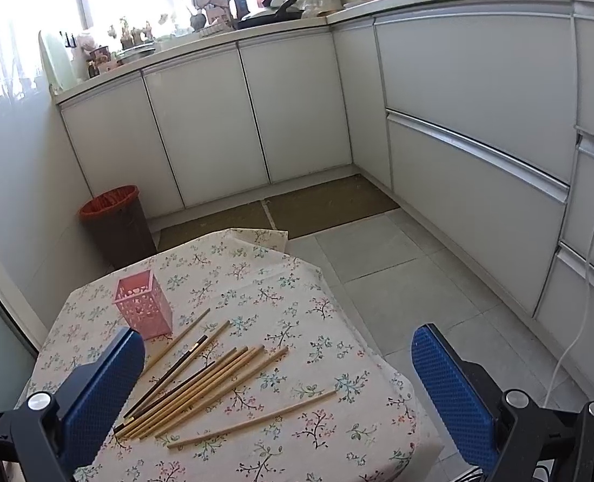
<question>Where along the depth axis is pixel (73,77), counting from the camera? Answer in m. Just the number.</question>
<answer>1.173</answer>
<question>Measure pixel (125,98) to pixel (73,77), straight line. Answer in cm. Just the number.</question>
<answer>41.7</answer>
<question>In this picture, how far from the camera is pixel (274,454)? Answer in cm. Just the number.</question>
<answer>34.2</answer>
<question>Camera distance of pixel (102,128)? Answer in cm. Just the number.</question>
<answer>115.7</answer>
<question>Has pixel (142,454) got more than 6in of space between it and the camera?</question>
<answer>Yep.</answer>
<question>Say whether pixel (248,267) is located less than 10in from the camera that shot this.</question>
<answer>Nope.</answer>
